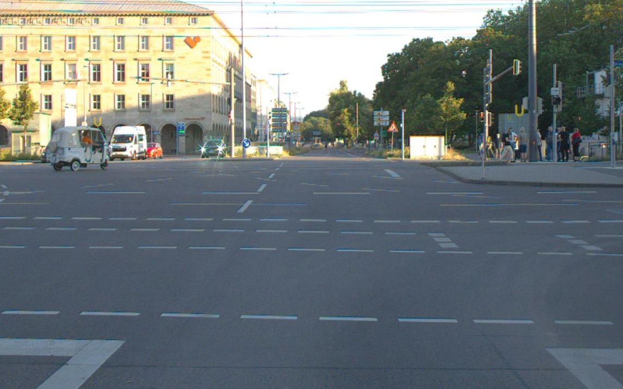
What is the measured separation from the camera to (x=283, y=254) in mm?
11860

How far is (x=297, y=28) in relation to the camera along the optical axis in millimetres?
35647

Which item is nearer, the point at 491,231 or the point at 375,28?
the point at 491,231

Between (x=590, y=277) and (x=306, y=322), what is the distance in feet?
13.8

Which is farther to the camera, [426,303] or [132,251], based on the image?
[132,251]

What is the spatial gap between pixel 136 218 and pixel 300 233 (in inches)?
152

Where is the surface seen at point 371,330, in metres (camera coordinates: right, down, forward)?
(0.49, 1.06, 7.28)

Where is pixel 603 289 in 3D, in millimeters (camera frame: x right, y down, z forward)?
(3115, 969, 9375)

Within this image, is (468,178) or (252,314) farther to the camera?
(468,178)

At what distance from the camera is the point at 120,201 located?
20.3 m

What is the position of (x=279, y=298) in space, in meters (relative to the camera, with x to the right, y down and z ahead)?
(-0.31, 0.97, 8.71)

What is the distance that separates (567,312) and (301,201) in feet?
41.1

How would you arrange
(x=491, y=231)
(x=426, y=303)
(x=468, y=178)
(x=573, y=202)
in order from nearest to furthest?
1. (x=426, y=303)
2. (x=491, y=231)
3. (x=573, y=202)
4. (x=468, y=178)

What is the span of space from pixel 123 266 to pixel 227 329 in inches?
142

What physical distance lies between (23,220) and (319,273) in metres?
7.91

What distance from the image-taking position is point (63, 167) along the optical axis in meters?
35.8

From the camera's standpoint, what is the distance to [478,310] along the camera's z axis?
8.21 m

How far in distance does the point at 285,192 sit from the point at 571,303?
1474 cm

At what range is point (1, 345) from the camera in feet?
21.9

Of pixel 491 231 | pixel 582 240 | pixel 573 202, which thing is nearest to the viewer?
pixel 582 240

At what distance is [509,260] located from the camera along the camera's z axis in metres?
11.5

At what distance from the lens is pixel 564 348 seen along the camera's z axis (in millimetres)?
6782

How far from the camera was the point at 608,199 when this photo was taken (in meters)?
20.0
